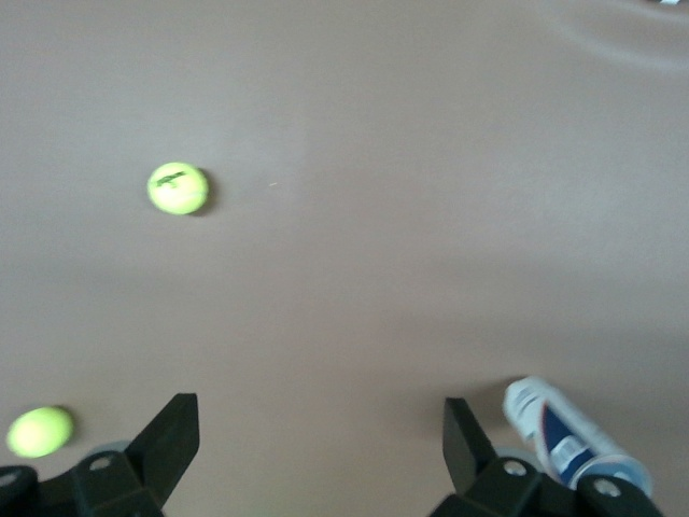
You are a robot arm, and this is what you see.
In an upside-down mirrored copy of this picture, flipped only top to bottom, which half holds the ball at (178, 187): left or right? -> left
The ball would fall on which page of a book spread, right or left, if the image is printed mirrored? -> right
